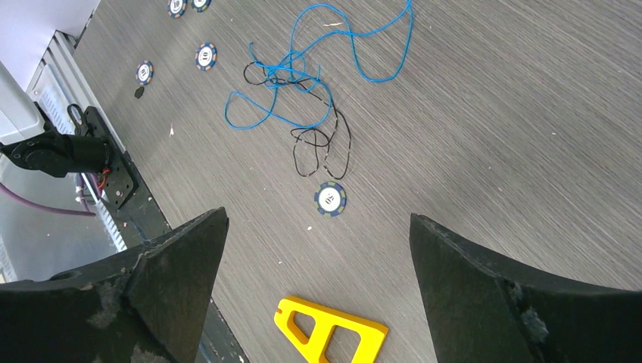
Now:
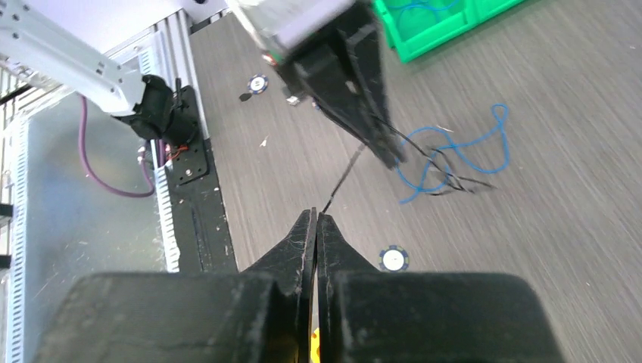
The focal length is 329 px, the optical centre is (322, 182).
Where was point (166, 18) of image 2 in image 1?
[48, 48]
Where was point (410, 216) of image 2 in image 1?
[331, 142]
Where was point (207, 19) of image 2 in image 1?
[84, 29]
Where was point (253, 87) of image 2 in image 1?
[141, 78]
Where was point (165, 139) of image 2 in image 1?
[85, 170]
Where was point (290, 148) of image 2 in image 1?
[195, 125]
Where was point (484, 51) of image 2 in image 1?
out of view
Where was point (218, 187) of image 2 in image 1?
[151, 196]
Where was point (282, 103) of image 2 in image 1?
[172, 80]
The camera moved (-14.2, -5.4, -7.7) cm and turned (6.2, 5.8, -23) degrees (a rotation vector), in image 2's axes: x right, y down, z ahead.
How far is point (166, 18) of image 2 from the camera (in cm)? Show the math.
Match in image 1: (48, 48)
Lens distortion: small
Without the rotation = (48, 48) rotated by (-6.2, -5.8, 23) degrees = (77, -26)
Shift in x = 77 - 166 = -89 px
Pixels from centre = 77 - 322 = -245 px
Depth = (focal length * move right - pixels from centre * move ahead) / shift = (329 * (-14.2) - (-245) * (-7.7)) / (-89) = (-4671.8 - 1886.5) / (-89) = -6558.3 / (-89) = 73.7 cm
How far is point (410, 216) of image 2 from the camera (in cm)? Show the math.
Match in image 1: (331, 142)
Lens distortion: small
Without the rotation = (331, 142) rotated by (-6.2, -5.8, 23) degrees = (306, 177)
Shift in x = 306 - 410 = -104 px
Pixels from centre = 306 - 322 = -16 px
Depth = (focal length * move right - pixels from centre * move ahead) / shift = (329 * (-14.2) - (-16) * (-7.7)) / (-104) = (-4671.8 - 123.2) / (-104) = -4795 / (-104) = 46.1 cm
